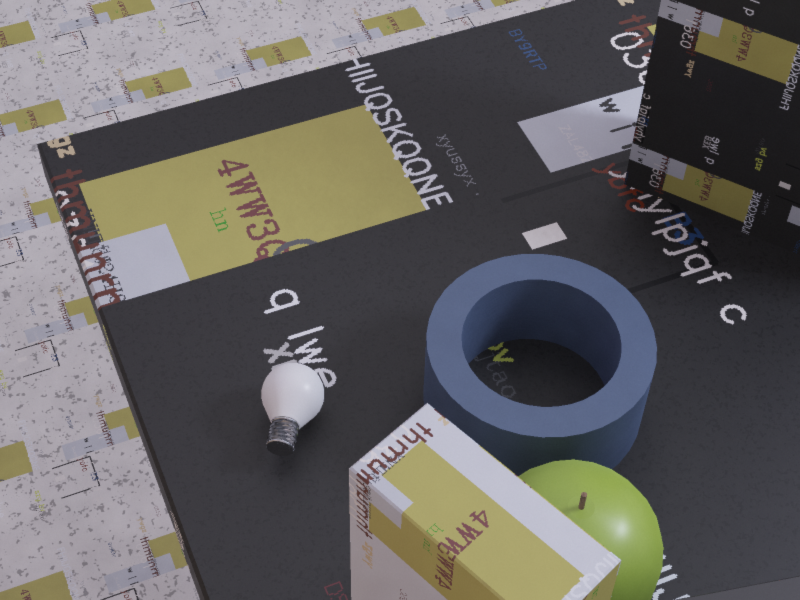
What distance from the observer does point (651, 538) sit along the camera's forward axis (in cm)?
60.2

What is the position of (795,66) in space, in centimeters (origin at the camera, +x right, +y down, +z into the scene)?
(19.2, -11.3, 69.5)

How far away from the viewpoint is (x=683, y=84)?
73.9 cm

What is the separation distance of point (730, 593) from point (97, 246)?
0.39m

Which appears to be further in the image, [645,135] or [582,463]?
[645,135]

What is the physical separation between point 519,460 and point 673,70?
0.22 m

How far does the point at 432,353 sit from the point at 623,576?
0.14m

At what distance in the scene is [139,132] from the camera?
0.83m

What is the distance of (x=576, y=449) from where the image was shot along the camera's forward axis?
0.66 metres

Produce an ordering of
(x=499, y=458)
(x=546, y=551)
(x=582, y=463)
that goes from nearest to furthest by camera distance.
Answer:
(x=546, y=551) → (x=582, y=463) → (x=499, y=458)

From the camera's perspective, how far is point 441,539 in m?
0.47

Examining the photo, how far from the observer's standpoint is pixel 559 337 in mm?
735

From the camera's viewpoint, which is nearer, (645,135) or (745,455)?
(745,455)

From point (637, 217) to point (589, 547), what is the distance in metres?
0.36

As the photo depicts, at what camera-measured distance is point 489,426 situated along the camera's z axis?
2.138ft

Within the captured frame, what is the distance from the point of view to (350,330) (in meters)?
0.74

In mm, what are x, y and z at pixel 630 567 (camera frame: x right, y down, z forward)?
(95, 110, 591)
